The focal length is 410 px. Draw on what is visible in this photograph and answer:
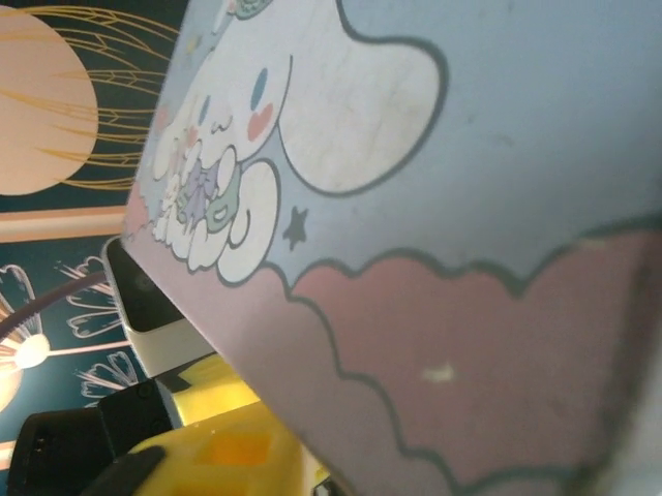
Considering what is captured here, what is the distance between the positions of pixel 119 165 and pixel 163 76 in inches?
6.00

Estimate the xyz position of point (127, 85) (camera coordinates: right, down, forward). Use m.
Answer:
(-0.306, -0.252, 0.610)

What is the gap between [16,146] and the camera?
580 mm

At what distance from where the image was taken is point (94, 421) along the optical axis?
0.707 ft

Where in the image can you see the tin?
[433, 207]

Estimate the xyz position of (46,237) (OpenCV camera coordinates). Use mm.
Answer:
(-425, -23, 604)

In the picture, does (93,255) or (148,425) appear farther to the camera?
(93,255)

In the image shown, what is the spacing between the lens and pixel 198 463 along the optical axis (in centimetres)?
6.1

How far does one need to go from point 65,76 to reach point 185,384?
64.4cm

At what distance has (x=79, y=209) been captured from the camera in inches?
24.07

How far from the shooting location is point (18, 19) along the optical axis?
0.562 metres

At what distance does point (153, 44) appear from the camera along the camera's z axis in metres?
0.613

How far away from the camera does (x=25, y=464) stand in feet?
0.639

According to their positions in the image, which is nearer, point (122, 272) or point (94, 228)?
point (122, 272)

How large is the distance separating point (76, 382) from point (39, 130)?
0.387 m

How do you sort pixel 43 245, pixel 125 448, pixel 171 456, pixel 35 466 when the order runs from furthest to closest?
pixel 43 245 > pixel 35 466 > pixel 125 448 > pixel 171 456

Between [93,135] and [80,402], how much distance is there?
0.419m

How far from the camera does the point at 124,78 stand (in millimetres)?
607
